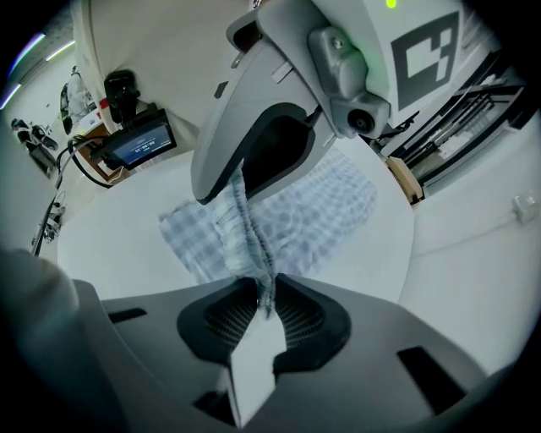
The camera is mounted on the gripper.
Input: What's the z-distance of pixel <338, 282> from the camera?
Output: 19.1cm
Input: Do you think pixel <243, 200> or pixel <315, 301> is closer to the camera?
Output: Pixel <315, 301>
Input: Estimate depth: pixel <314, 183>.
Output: 25.3cm
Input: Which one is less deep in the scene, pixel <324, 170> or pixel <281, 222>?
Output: Pixel <281, 222>
